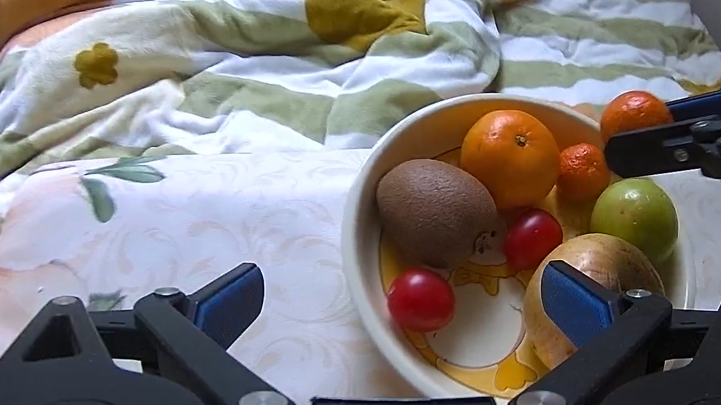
Assuming the kiwi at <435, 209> stays put, should the white bowl at <457, 362> be carried down or up in the picture to reach it?

up

Given a maximum jaw aperture of 2 centimetres, is the kiwi too wide to be grasped between the jaws? (Y/N)

Y

Would a 10 centimetres gap between the fingers be wide enough for the orange at <509, 149>? (Y/N)

Y

If the white bowl at <457, 362> were slid to the orange at <509, 149>, which way would it move in the image, down or up?

up

In which horizontal direction must the orange at <509, 149> be translated to be centred in the frame?

left

